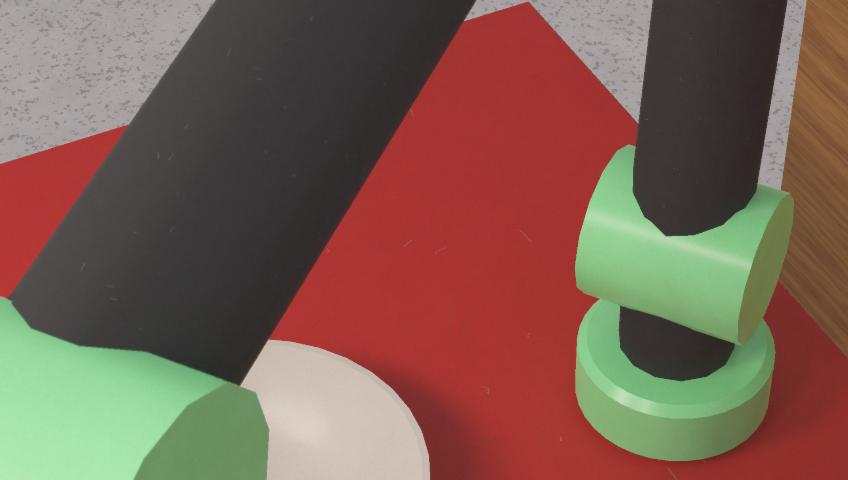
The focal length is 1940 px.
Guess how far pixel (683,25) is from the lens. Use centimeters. 71.6 centimetres
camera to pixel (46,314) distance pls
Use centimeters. 38.0 centimetres
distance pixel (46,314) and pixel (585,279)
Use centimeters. 43.8 centimetres
